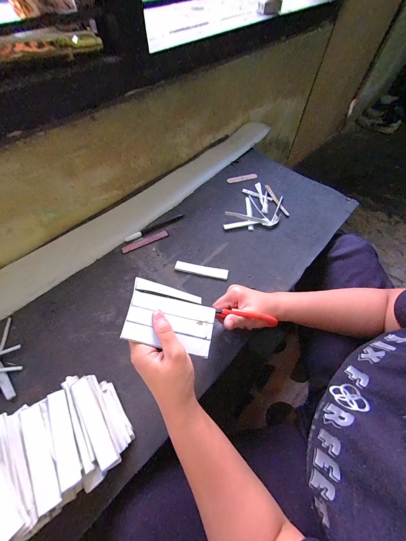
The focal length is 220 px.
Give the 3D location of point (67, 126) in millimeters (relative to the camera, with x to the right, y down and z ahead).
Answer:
(-245, -260, 399)

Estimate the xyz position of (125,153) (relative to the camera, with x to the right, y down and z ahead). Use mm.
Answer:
(-175, -263, 495)

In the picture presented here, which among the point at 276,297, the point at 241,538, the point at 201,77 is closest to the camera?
the point at 241,538

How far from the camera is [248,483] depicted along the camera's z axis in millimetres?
254

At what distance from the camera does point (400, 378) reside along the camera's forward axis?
0.233m

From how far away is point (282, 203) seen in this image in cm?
54.5

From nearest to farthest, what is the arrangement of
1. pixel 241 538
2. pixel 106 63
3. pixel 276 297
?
pixel 241 538
pixel 276 297
pixel 106 63

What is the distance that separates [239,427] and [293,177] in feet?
2.049

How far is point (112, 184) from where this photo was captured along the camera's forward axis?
52.0cm

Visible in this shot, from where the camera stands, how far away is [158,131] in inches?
20.95

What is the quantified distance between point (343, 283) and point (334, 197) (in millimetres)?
229

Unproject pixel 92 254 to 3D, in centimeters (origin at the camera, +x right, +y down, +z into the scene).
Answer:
(-23.0, -3.3, 46.0)

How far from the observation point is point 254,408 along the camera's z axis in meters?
0.480

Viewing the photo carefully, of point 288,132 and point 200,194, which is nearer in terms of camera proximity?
point 200,194

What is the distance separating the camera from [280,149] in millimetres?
1127

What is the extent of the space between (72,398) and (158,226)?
1.168 feet

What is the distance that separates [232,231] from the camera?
1.643 feet

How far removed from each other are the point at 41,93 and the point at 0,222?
23.0 centimetres

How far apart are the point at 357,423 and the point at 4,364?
0.490 m

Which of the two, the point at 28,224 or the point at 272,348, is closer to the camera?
the point at 28,224

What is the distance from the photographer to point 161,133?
0.541m

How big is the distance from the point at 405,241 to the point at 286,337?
943mm

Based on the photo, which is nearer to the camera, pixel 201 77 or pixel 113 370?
pixel 113 370
